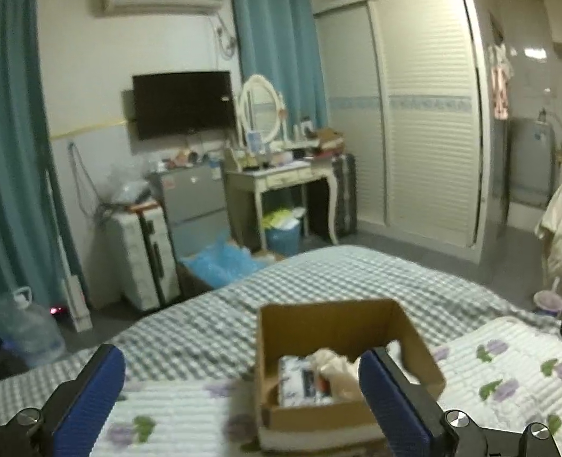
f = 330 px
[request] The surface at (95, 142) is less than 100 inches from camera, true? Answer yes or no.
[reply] Yes.
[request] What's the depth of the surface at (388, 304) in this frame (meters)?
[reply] 0.48
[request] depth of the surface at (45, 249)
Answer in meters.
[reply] 1.64
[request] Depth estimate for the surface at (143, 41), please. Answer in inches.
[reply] 70
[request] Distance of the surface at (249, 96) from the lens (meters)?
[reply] 2.31
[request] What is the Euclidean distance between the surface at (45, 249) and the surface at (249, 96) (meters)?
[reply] 1.76
